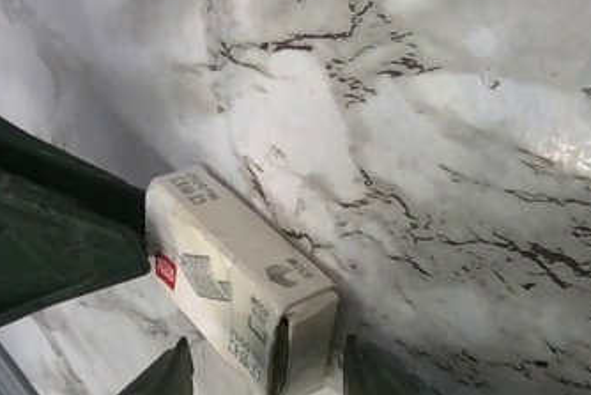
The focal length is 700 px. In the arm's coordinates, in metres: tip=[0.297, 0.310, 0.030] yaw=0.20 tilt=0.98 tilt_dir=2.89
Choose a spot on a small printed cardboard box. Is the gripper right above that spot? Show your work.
Small printed cardboard box: at (259, 300)
Spot straight below the gripper: (268, 364)
Error right in the image ≈ -0.002 m
Error up in the image ≈ 0.015 m
Image right, in the arm's axes = (cos(yaw), sin(yaw)) = (cos(0.20), sin(0.20)) = (0.980, 0.199)
Image up, in the arm's axes = (-sin(yaw), cos(yaw)) = (-0.199, 0.980)
Move = error right · image right + error up · image up = -0.002 · (0.980, 0.199) + 0.015 · (-0.199, 0.980) = (-0.005, 0.014) m
New position = tip + move = (0.297, 0.310) + (-0.005, 0.014) = (0.292, 0.324) m
Distance to move = √((-0.005)² + 0.014²) = 0.015 m
Lined up (within 0.02 m)? 0.015 < 0.02, so yes
